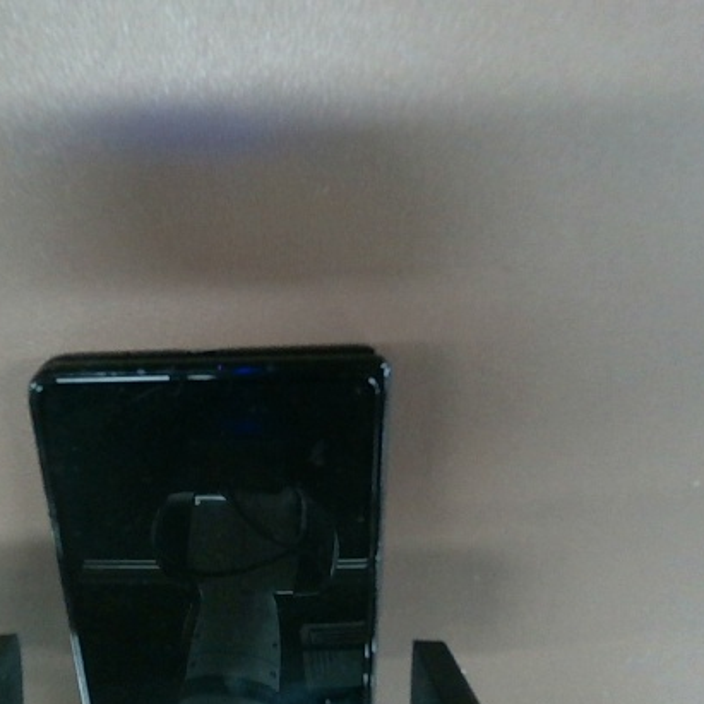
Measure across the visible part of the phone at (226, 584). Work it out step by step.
Actual size ≈ 7.1 cm
Endpoints: (62, 584), (377, 584)
Apparent size = 377 - 62 = 315 px
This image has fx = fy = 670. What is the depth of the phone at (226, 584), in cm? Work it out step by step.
Distance from the camera = focal length * actual size / apparent size = 670 * 7.1 / 315 = 15.1 cm
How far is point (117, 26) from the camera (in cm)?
11.4
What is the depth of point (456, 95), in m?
0.120
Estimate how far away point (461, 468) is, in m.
0.150
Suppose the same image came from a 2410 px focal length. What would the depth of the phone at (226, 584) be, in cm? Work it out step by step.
Distance from the camera = focal length * actual size / apparent size = 2410 * 7.1 / 315 = 54.3 cm
